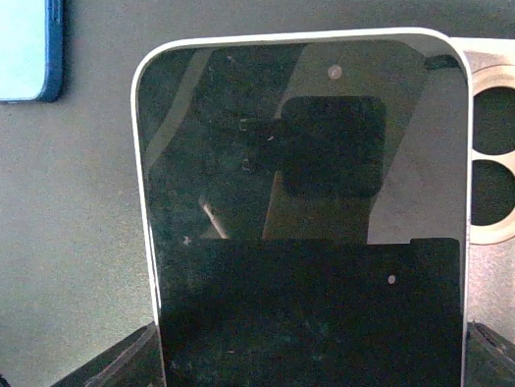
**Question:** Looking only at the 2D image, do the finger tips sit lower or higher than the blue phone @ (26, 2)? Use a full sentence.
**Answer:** In the 2D image, the finger tips appear lower than the blue phone @ (26, 2).

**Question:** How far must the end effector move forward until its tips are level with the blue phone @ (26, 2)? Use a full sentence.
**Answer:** The fingertips would draw even with the blue phone @ (26, 2) after a forward move of 11.4 centimetres.

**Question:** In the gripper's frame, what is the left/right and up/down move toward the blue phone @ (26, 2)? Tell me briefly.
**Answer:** It's 12.4 centimetres to the left and 8.1 centimetres up.

